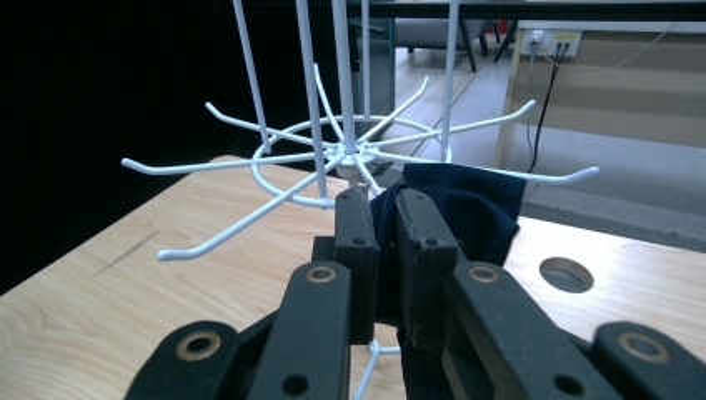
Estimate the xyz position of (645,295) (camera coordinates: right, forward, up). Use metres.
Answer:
(0.279, 0.342, -0.092)

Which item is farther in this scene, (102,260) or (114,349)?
(102,260)

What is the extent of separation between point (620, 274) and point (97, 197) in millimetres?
1318

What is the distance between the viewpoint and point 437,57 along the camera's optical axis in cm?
345.1

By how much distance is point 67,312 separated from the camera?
374 millimetres

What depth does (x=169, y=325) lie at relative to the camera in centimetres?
35.0

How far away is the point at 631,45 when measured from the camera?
1.11 metres

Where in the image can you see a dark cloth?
(467, 214)

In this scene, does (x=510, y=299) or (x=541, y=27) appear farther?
(x=541, y=27)

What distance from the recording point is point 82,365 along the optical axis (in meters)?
0.32

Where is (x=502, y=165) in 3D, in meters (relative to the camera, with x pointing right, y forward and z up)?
(0.664, 1.602, 0.150)

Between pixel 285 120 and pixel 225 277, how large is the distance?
3.921 ft

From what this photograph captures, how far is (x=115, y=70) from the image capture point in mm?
1083

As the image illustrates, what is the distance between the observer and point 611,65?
116.2 cm

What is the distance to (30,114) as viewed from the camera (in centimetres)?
92.6

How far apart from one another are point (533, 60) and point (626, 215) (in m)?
0.74

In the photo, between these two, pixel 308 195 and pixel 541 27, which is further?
pixel 541 27

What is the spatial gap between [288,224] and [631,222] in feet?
4.88
